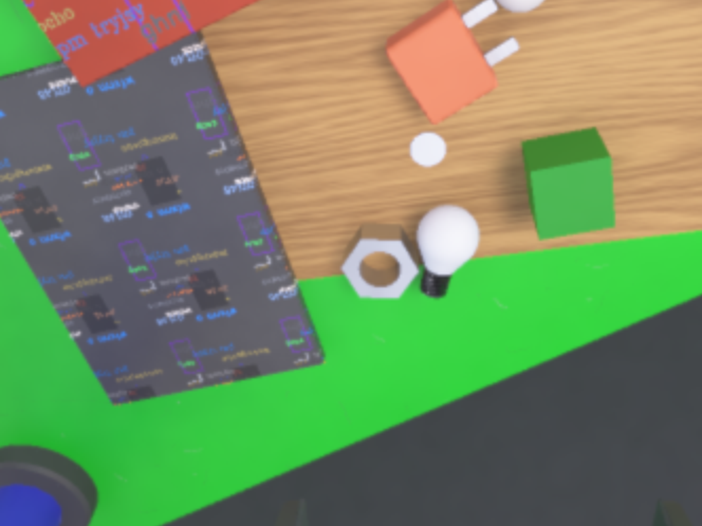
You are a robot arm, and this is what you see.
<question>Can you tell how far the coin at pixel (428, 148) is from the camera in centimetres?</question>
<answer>43.9 centimetres</answer>
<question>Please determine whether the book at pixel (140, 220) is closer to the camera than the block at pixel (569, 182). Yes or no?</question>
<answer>no</answer>
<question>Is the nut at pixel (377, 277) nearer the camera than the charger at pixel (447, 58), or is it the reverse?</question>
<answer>the charger</answer>
